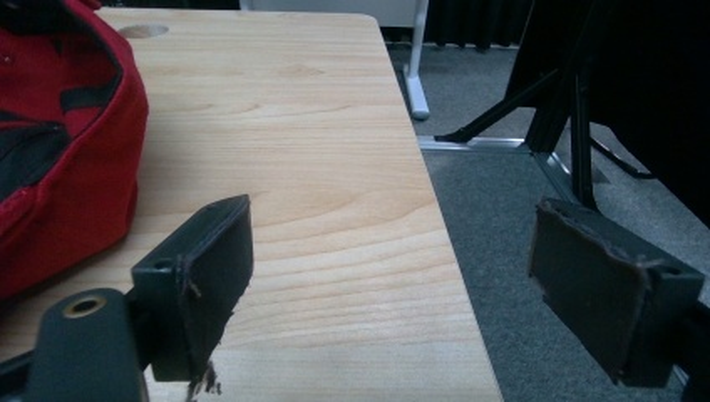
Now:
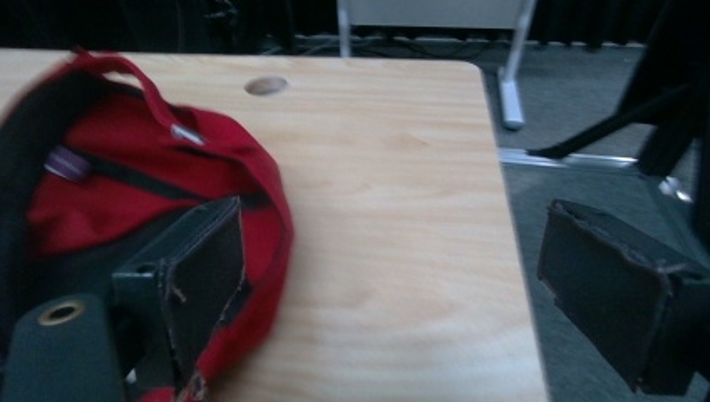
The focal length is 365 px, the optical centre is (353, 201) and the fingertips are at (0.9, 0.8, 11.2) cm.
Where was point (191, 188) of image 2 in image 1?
[21, 111]
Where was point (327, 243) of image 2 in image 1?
[208, 156]
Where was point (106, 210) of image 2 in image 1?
out of view
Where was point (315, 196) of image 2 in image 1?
[195, 117]
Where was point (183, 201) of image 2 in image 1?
[12, 123]
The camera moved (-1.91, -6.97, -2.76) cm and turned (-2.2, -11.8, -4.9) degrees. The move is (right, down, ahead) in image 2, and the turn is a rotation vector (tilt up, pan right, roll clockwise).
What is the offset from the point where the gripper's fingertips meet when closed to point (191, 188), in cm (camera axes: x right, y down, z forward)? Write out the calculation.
Match in image 1: (21, 111)
Lens distortion: small
With the camera's turn undone = (21, 111) rotated by (2.2, 11.8, 4.9) degrees = (143, 88)
Disparity in y = 88 - 188 = -100 px
Pixels from centre = 88 - 201 = -113 px
Depth = (focal length * move down - pixels from centre * move ahead) / disparity = (365 * (-6.97) - (-113) * (-2.76)) / (-100) = (-2544.05 - 311.88) / (-100) = -2855.93 / (-100) = 28.6 cm
Right of the camera = (x - centre x) * depth / focal length = (191 - 353) * 28.6 / 365 = -12.7 cm
Down from the camera = (y - centre y) * depth / focal length = (188 - 201) * 28.6 / 365 = -1.0 cm
From the fingertips = (right, down, depth) - fingertips = (-12.7, -1.0, 28.6) - (0.9, 0.8, 11.2) = (-13.6, -1.8, 17.4) cm
If I closed now, would that point be between the fingertips? no
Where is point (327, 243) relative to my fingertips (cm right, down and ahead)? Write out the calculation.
Match in image 1: (208, 156)
Lens distortion: small
With the camera's turn undone = (208, 156) rotated by (2.2, 11.8, 4.9) degrees = (294, 136)
Disparity in y = 136 - 243 = -107 px
Pixels from centre = 136 - 201 = -65 px
Depth = (focal length * move down - pixels from centre * move ahead) / disparity = (365 * (-6.97) - (-65) * (-2.76)) / (-107) = (-2544.05 - 179.4) / (-107) = -2723.45 / (-107) = 25.5 cm
Right of the camera = (x - centre x) * depth / focal length = (327 - 353) * 25.5 / 365 = -1.8 cm
Down from the camera = (y - centre y) * depth / focal length = (243 - 201) * 25.5 / 365 = 2.9 cm
From the fingertips = (right, down, depth) - fingertips = (-1.8, 2.9, 25.5) - (0.9, 0.8, 11.2) = (-2.7, 2.1, 14.3) cm
If I closed now, would that point be between the fingertips? no
